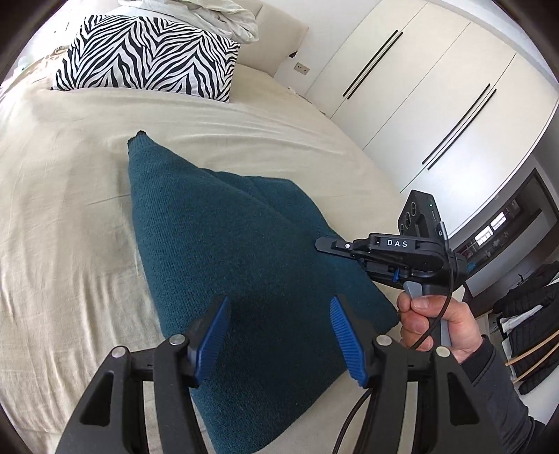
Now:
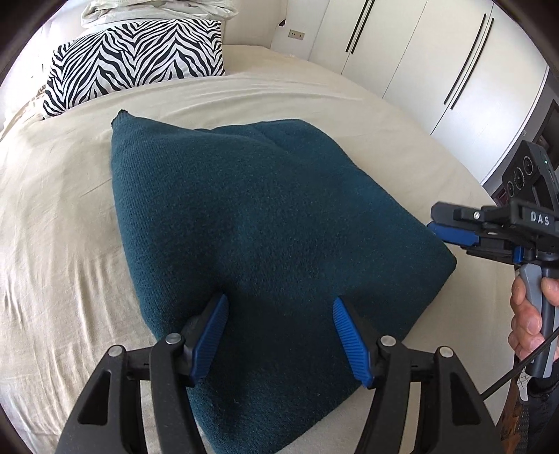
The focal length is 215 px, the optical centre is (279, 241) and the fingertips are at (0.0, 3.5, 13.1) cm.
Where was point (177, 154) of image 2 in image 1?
[200, 199]
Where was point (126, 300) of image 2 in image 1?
[130, 319]
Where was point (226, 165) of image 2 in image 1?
[238, 218]
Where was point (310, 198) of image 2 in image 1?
[294, 257]
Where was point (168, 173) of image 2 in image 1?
[194, 214]
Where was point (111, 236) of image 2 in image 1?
[117, 256]
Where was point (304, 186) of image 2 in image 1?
[290, 245]
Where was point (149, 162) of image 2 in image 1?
[176, 199]
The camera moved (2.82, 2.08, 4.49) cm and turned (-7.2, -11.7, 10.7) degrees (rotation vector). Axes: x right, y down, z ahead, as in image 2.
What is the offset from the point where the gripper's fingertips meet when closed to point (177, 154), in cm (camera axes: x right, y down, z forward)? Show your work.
Same point in image 1: (200, 199)
Lens distortion: too large to triangulate
Estimated depth ≈ 12.7 cm
Right of the camera ≈ -7.1 cm
Down from the camera ≈ -6.0 cm
Offset = (right, down, depth) - fingertips = (-7.1, -6.0, 12.7) - (0.0, 3.5, 13.1) = (-7.1, -9.5, -0.4) cm
Between the fingers? no
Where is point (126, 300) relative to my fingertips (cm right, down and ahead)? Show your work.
Same point in image 1: (130, 319)
Lens distortion: significant, but it mostly cancels in the depth
Corrected for the turn = (130, 319) rotated by (7.2, 11.7, -10.7) degrees = (204, 302)
Parallax in x = 204 - 126 = 78 px
Pixels from centre = 204 - 279 = -75 px
Depth = (focal length * move right - pixels from centre * move ahead) / parallax = (215 * 2.82 - (-75) * 4.49) / 78 = (606.3 - (-336.75)) / 78 = 943.05 / 78 = 12.1 cm
Right of the camera ≈ -11.0 cm
Down from the camera ≈ 4.2 cm
Offset = (right, down, depth) - fingertips = (-11.0, 4.2, 12.1) - (0.0, 3.5, 13.1) = (-11.0, 0.7, -1.0) cm
Between the fingers? no
